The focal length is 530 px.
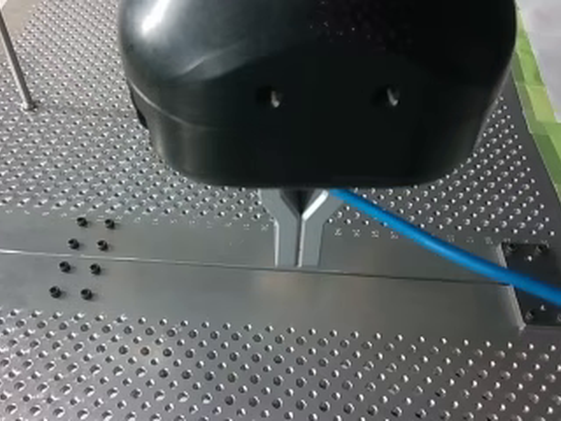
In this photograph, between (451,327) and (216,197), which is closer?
(451,327)

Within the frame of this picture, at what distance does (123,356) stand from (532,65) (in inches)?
27.93

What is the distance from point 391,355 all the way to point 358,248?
0.124 metres

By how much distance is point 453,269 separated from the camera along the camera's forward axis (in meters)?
0.553

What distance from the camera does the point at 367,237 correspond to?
576 mm

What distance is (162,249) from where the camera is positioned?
549 millimetres

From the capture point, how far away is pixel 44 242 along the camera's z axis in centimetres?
54.6

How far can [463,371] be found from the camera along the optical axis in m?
0.477

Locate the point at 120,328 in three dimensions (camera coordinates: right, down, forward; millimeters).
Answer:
(-148, 109, 484)

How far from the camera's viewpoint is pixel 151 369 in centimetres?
46.0

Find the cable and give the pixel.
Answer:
(440, 251)

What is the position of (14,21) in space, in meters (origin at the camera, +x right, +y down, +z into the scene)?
(-0.418, -0.296, 0.834)

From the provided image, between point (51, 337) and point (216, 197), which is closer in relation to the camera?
point (51, 337)

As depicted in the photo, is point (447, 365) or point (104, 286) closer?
point (447, 365)

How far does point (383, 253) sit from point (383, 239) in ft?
0.062

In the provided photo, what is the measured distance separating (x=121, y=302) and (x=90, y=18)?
0.545m

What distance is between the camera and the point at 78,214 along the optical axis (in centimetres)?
57.5

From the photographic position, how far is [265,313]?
0.505 m
